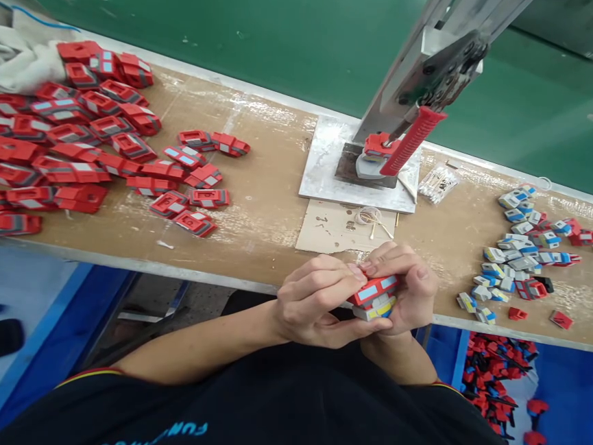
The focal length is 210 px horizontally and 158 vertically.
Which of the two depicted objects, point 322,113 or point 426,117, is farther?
point 322,113

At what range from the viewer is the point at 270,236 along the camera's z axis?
341 mm

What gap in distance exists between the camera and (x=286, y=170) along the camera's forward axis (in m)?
0.361

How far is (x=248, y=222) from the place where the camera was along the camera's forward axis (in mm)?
345

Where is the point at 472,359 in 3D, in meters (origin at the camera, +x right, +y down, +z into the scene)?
(0.448, 0.470, 0.480)

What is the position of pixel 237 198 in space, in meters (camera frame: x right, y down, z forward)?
(-0.089, -0.050, 0.355)

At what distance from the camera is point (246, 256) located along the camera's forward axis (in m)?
0.336

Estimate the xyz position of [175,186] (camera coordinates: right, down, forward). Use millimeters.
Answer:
(-169, -68, 342)

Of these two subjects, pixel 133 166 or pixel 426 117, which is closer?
pixel 426 117

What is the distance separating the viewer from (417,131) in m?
0.178

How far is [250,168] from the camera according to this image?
1.188 feet

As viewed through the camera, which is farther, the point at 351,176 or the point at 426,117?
the point at 351,176

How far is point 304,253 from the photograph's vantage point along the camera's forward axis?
0.336 meters

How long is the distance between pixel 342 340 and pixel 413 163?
0.369 m

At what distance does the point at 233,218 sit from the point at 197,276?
11.8 cm

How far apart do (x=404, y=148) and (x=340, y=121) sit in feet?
0.729

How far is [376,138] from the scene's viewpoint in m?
0.268

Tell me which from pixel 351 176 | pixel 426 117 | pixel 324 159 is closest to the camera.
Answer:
pixel 426 117

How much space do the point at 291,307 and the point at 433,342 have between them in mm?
592

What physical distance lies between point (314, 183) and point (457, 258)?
12.22 inches

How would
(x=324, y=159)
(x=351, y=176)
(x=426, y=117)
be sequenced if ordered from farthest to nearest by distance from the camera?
(x=324, y=159) > (x=351, y=176) > (x=426, y=117)

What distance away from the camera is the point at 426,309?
14.7cm

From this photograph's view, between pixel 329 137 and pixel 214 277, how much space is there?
34.3 centimetres
